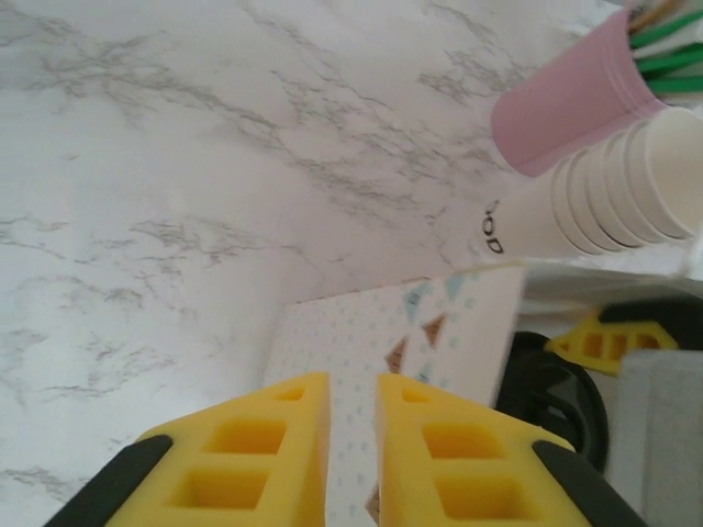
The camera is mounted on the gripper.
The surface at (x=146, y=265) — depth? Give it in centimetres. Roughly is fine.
32
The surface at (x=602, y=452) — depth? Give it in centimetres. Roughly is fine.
19
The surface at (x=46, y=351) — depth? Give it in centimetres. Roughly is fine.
29
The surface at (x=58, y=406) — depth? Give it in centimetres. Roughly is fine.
29
